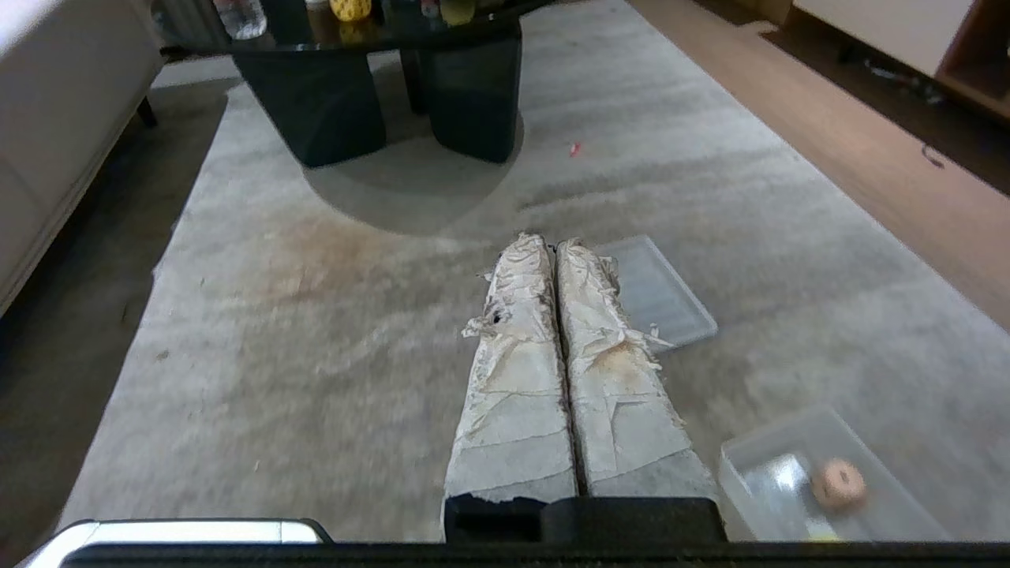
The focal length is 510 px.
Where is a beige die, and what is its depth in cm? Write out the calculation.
Pixel: (839, 483)
Endpoints: (813, 494), (861, 474)
Apparent size = sqrt((861 - 813)^2 + (494 - 474)^2) = 52 px
Actual size ≈ 6.4 cm
Distance from the camera = focal length * actual size / apparent size = 510 * 6.4 / 52 = 62.8 cm
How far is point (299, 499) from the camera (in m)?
0.739
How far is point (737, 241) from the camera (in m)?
1.041
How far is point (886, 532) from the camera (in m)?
0.638
